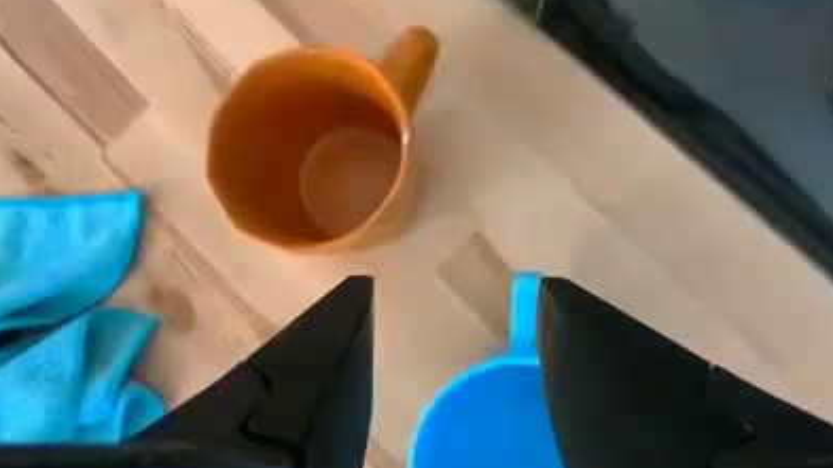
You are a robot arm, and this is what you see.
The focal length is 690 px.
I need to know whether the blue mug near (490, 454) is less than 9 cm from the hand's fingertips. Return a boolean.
false

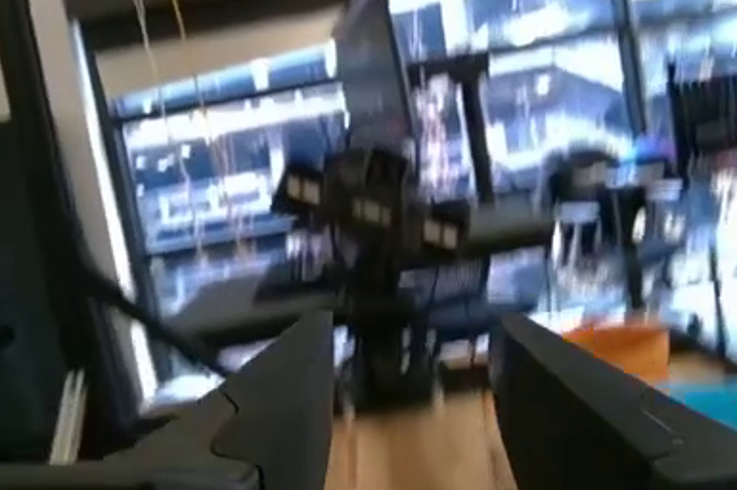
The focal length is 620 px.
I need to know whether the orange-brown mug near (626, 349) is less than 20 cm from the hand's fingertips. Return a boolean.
false

